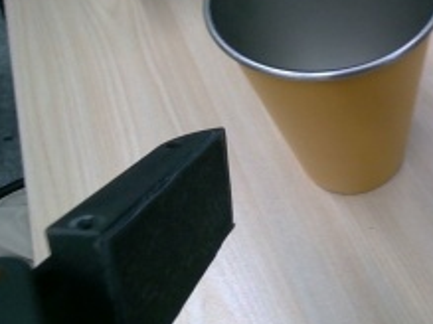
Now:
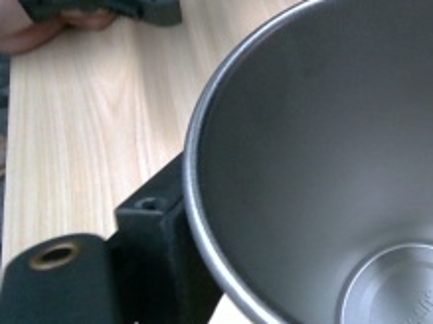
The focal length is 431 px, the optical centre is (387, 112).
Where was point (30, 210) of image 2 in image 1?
[42, 93]
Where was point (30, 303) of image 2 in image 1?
on the gripper
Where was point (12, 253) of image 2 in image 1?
[30, 125]
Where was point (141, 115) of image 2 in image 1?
[140, 16]
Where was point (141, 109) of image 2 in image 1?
[139, 12]
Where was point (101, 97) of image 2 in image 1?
[99, 6]
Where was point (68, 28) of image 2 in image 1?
out of view
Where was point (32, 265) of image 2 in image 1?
on the gripper
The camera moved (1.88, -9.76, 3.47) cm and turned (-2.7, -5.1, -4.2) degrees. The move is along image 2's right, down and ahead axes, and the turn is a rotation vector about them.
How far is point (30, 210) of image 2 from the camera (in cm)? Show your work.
Same point in image 1: (42, 93)
Lens distortion: small
With the camera's turn undone = (42, 93) rotated by (2.7, 5.1, 4.2) degrees = (102, 52)
Parallax in y = 52 - 210 = -158 px
Pixels from centre = 52 - 112 = -60 px
Depth = (focal length · move down - pixels from centre · move ahead) / parallax = (431 · (-9.76) - (-60) · 3.47) / (-158) = (-4206.56 - (-208.2)) / (-158) = -3998.36 / (-158) = 25.3 cm
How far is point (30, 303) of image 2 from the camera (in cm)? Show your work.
Same point in image 1: it moves with the camera, so can't triangulate
Estimated depth ≈ 5.2 cm
